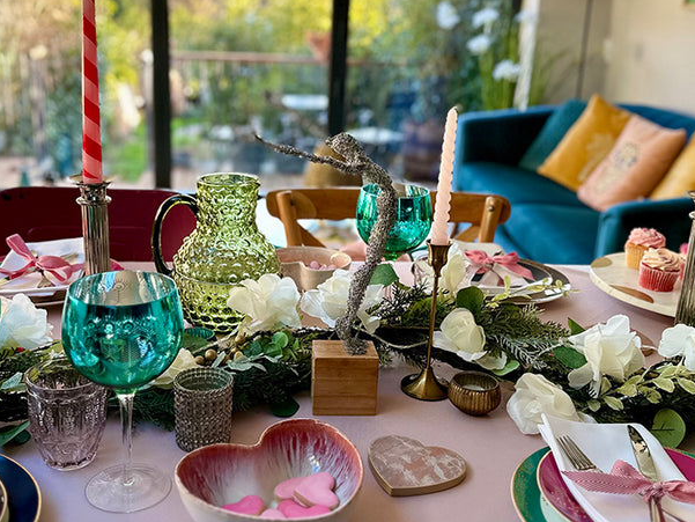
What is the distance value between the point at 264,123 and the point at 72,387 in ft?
13.8

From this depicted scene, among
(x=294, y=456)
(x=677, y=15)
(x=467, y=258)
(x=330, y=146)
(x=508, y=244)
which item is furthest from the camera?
(x=677, y=15)

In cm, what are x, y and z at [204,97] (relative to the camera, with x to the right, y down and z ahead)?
(-87, -99, 475)

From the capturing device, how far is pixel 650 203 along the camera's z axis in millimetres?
2615

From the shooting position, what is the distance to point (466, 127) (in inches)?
161

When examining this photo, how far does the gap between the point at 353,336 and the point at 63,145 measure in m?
4.19

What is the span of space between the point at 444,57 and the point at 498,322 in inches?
160

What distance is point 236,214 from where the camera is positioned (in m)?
1.06

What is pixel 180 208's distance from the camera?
1653 millimetres

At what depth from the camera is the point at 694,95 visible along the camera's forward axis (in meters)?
3.86

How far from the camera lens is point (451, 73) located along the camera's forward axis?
4.92m

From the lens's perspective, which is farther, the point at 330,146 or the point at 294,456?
the point at 330,146

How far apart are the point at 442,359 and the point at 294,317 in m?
0.21

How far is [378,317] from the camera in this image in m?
1.04

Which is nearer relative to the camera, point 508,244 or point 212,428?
point 212,428

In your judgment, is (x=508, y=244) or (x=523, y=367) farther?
(x=508, y=244)

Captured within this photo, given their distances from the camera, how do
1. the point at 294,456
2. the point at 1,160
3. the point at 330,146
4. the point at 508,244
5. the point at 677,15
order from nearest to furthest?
1. the point at 294,456
2. the point at 330,146
3. the point at 508,244
4. the point at 677,15
5. the point at 1,160

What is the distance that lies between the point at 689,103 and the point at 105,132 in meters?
3.21

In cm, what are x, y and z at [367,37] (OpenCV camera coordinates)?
(11, -133, 472)

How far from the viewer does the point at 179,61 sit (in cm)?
462

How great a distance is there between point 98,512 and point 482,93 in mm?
4266

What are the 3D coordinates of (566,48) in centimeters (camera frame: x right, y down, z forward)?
(126, -124, 469)

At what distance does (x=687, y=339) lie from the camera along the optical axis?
98 centimetres
